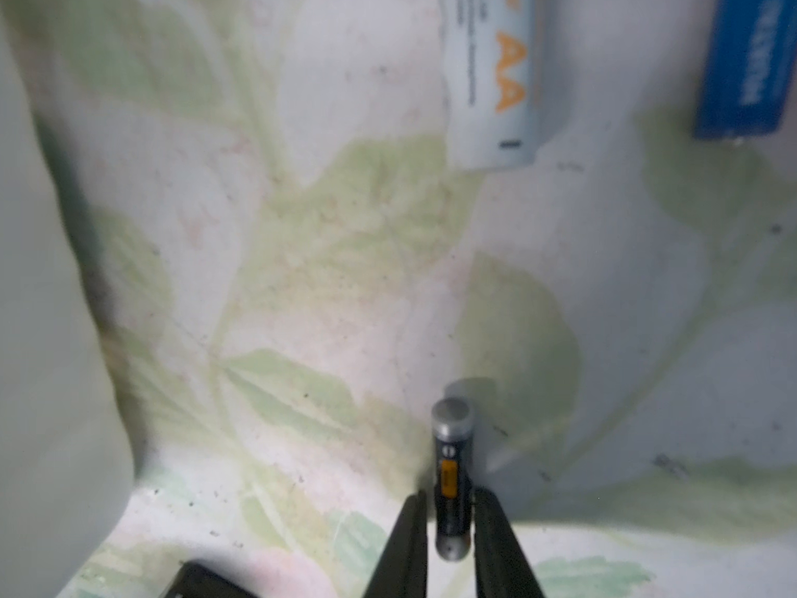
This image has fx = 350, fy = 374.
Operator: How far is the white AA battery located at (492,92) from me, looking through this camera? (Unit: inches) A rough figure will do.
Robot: 2
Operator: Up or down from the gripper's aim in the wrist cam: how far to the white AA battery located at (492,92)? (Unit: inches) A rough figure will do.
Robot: 4 up
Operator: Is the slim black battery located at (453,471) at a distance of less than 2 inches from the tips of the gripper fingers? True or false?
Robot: true
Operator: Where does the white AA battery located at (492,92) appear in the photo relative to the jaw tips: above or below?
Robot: above
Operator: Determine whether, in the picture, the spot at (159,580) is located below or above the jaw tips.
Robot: below
